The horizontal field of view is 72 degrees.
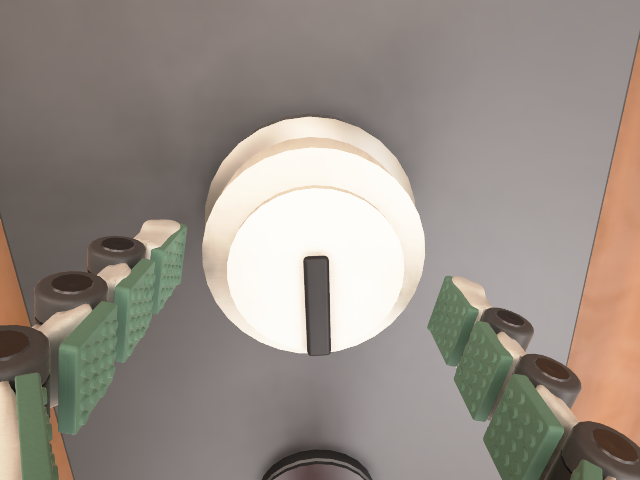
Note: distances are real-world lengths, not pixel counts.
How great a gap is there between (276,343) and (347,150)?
0.07 meters

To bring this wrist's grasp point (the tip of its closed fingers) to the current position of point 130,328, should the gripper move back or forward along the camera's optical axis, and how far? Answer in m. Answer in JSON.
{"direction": "back", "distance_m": 0.036}

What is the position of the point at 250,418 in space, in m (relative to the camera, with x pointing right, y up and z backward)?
(-0.037, -0.095, -0.237)

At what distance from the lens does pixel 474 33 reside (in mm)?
175

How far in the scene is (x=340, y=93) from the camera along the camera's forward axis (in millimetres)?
181

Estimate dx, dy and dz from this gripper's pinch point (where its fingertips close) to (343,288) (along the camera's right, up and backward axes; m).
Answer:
(0.010, 0.002, 0.006)

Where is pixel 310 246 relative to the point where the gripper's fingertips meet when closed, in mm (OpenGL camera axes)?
(-1, 16, 12)

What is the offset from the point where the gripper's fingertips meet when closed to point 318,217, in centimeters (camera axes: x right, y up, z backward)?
(0.2, 2.4, 1.5)

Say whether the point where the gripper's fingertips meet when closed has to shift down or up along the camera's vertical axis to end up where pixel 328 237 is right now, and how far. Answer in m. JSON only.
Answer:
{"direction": "up", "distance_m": 0.018}

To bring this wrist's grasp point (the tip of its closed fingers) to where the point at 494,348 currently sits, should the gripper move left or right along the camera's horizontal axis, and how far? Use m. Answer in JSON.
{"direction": "right", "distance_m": 0.049}

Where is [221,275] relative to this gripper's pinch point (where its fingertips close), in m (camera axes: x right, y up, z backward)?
(-0.030, 0.006, 0.002)

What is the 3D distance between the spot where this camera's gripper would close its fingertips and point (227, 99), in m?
0.09

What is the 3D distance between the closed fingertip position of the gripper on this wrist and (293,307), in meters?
0.009

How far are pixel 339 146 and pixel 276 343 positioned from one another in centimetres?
7.3

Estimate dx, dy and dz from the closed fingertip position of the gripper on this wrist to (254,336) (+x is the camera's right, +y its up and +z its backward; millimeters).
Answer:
(-21, -17, -11)

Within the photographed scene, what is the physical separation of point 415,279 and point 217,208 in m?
0.07

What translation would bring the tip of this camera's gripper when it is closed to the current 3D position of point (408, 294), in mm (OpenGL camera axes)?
(33, -2, -7)

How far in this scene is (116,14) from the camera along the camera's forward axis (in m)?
0.17

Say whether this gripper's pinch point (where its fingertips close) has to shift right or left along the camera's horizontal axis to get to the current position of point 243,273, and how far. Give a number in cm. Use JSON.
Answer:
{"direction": "left", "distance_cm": 2.2}

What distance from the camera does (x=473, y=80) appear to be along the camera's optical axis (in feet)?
0.60
